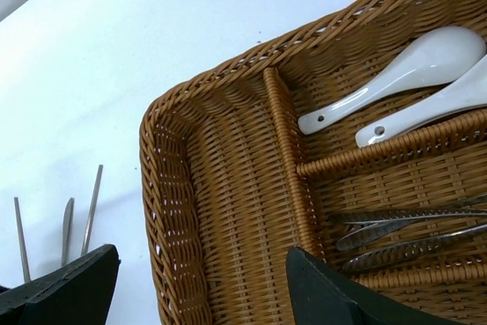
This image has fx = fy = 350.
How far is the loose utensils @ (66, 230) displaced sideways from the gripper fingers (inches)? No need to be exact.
It comes to 7 inches to the left.
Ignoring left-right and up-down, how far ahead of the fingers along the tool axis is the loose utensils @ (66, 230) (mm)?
173 millimetres forward.
